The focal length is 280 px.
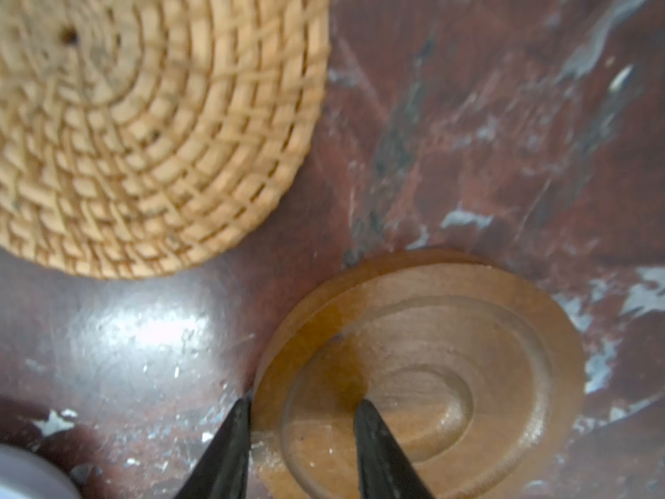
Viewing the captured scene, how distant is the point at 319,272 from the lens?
0.085 meters

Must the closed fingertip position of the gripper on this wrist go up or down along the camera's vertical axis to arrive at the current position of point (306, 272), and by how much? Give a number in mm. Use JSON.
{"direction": "up", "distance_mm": 44}

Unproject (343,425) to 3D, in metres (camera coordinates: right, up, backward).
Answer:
(0.003, -0.057, -0.097)

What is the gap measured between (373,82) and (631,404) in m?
0.153

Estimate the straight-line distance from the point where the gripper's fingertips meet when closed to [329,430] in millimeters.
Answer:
14

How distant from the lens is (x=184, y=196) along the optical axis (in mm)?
67

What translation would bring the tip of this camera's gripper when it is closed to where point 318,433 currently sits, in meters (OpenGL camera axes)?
(0.007, -0.008, -0.003)

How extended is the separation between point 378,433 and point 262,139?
7.7cm

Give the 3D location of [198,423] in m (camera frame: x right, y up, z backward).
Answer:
(-0.048, -0.058, -0.094)

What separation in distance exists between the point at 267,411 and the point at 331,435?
0.025m

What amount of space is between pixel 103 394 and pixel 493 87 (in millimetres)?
144

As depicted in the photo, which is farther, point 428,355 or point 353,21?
point 428,355

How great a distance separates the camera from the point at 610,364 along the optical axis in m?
0.117

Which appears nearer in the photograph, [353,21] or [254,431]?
[353,21]

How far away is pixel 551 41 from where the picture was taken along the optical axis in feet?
0.252

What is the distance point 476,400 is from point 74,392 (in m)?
0.134

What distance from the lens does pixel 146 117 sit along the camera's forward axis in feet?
0.196

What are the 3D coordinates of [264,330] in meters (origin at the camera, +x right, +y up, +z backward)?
(-0.022, -0.024, -0.088)

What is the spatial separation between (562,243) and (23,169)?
5.85 inches

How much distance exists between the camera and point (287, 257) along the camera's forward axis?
8.1cm

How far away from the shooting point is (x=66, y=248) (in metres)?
0.065

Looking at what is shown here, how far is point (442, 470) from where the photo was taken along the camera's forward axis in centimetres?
11.0

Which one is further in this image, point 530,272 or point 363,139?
point 530,272

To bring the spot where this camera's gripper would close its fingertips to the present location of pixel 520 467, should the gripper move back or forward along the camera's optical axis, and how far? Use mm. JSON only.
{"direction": "forward", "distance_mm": 21}

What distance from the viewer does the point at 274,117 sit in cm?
6.6
